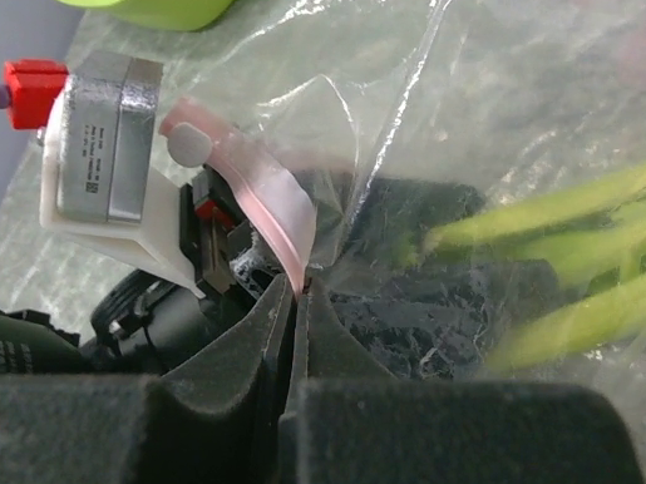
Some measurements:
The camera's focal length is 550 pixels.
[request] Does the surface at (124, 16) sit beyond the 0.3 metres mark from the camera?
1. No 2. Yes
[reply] 2. Yes
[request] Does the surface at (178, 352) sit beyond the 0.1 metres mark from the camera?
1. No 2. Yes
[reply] 2. Yes
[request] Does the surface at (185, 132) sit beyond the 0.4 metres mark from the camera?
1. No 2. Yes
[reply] 1. No
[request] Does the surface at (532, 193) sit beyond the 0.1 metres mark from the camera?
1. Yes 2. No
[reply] 1. Yes
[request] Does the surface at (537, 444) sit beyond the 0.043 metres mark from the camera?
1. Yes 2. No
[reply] 2. No
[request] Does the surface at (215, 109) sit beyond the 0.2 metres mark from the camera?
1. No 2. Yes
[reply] 2. Yes
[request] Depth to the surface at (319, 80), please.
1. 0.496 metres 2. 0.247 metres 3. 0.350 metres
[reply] 3. 0.350 metres
